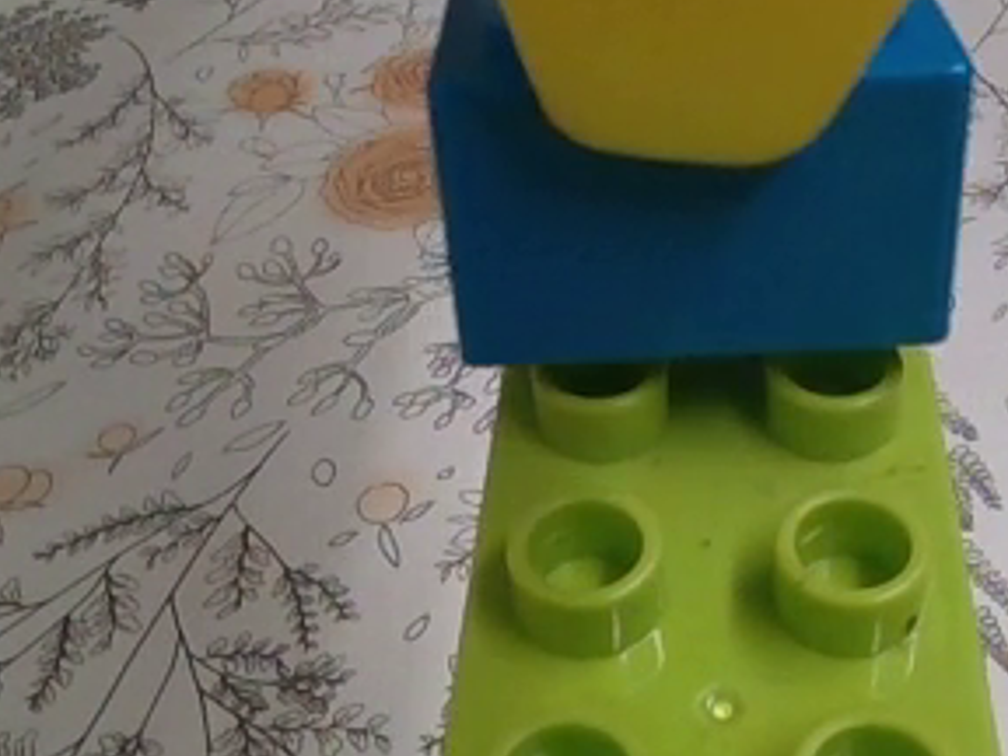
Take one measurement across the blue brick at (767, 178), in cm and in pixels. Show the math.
Actual size ~ 3.1 cm
Edges: (436, 149), (959, 196)
Size in the image = sqrt((959 - 436)**2 + (196 - 149)**2) = 525 px
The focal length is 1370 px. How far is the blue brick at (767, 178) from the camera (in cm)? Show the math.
Depth = focal length * actual size / size in the image = 1370 * 3.1 / 525 = 8.1 cm
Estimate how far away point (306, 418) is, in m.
0.249
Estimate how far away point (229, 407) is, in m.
0.252
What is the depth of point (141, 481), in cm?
23.9
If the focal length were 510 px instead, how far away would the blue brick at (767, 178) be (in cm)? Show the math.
Depth = focal length * actual size / size in the image = 510 * 3.1 / 525 = 3.0 cm
